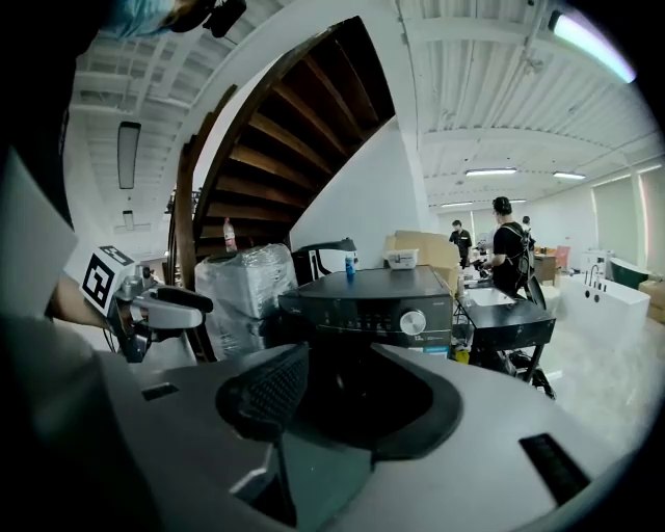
Find which of the round silver knob located at (414, 323) and the spot at (239, 336) lies farther from the camera.
the spot at (239, 336)
Find which of the spot at (242, 186) and the spot at (457, 261) lies farther from the camera.
the spot at (242, 186)
Find which of the spot at (209, 264) and the spot at (433, 175) lies farther from the camera.
the spot at (433, 175)
Find which of the spot at (436, 180) and the spot at (251, 333) lies farther from the camera.
the spot at (436, 180)
